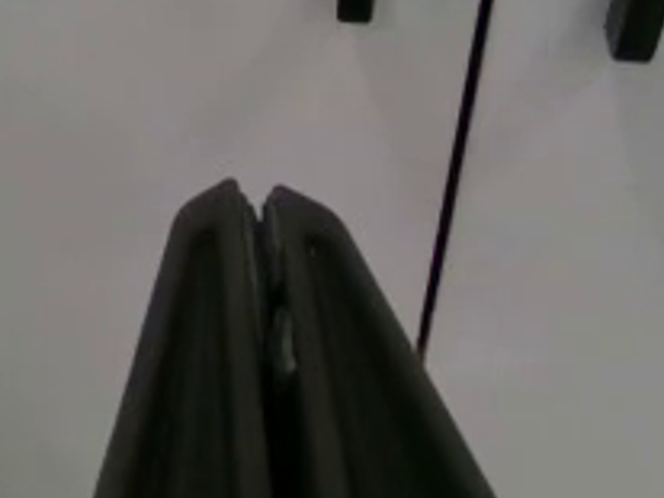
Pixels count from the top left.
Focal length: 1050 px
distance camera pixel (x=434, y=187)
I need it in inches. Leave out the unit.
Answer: 15.1
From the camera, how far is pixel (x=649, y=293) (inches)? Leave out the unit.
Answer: 16.0
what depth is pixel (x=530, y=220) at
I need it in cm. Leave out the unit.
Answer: 38.9
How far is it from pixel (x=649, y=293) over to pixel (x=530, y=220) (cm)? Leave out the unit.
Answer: 5.5
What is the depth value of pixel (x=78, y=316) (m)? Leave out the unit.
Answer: 0.439
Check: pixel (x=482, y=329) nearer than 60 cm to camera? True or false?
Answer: True.
